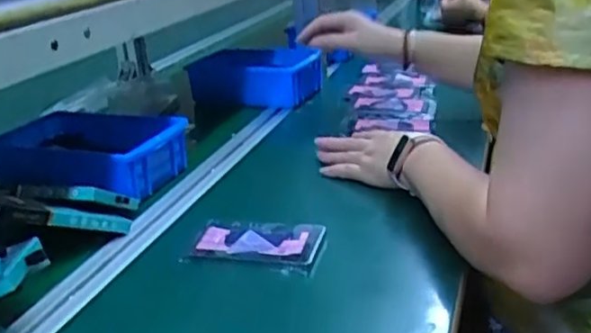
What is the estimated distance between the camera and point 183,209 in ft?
2.245

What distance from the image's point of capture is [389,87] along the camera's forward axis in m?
1.047

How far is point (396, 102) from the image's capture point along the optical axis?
968 millimetres

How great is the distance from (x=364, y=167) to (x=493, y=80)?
0.644ft

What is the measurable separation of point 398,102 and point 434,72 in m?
0.098

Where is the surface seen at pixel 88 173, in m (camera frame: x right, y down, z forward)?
(-0.220, 0.007, 0.717)

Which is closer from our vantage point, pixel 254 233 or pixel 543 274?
pixel 543 274

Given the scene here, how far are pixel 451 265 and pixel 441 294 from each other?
0.131 feet

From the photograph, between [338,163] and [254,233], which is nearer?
[254,233]

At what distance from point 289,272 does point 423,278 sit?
0.113m

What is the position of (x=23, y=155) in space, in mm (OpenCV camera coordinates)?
(-298, -12, 744)

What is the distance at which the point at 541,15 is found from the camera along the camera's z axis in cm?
42.3

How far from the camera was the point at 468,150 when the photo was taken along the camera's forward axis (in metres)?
0.888

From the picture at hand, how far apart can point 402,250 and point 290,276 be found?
0.336ft

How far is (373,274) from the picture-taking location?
0.564 m

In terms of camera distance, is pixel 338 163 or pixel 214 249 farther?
pixel 338 163

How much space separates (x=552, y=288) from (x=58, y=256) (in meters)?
0.417

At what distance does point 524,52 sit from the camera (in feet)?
1.420

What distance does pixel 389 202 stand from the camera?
686 millimetres

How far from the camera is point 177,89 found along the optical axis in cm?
106.3

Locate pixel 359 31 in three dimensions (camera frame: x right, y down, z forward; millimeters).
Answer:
(85, -181, 890)

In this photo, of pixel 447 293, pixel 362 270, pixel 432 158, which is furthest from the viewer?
pixel 432 158

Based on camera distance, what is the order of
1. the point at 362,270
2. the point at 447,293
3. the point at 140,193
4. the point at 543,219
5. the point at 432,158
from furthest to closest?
the point at 140,193, the point at 432,158, the point at 362,270, the point at 447,293, the point at 543,219
